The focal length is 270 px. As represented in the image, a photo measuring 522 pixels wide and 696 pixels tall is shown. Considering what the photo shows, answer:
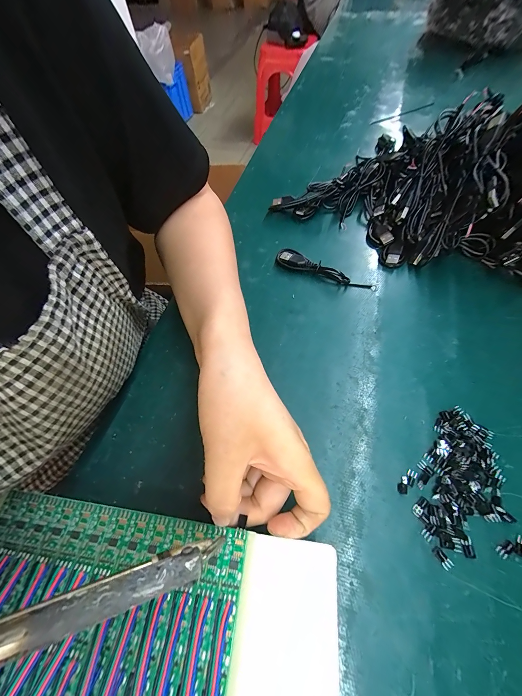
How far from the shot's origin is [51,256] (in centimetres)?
14.1

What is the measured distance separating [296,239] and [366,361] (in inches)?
7.15

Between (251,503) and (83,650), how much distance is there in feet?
0.349

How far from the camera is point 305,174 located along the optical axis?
0.407 m

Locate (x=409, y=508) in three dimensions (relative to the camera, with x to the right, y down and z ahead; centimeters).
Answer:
(10.5, 11.4, 19.2)

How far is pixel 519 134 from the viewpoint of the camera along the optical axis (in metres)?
0.296

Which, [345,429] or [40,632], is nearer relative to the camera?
[40,632]

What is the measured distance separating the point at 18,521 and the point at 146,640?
105 mm

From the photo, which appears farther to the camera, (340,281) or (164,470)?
(340,281)

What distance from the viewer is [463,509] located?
0.187 metres

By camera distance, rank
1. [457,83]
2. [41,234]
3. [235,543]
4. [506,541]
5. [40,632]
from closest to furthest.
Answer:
[40,632] < [41,234] < [235,543] < [506,541] < [457,83]

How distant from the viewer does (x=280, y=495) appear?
0.168 meters

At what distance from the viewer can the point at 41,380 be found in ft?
0.470

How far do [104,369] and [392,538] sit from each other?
226 millimetres

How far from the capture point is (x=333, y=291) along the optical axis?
298 mm

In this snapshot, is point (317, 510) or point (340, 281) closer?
point (317, 510)

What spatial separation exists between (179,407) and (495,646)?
25.2 cm

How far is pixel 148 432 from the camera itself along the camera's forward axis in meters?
0.227

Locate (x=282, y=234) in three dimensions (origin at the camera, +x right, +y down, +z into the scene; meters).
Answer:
(0.027, -0.143, 0.342)

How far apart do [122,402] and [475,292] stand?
37.5cm

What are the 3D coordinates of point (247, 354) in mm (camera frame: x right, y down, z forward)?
(-8, 4, 167)

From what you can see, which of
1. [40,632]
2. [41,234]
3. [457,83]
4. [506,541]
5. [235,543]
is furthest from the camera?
[457,83]

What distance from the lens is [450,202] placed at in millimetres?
291
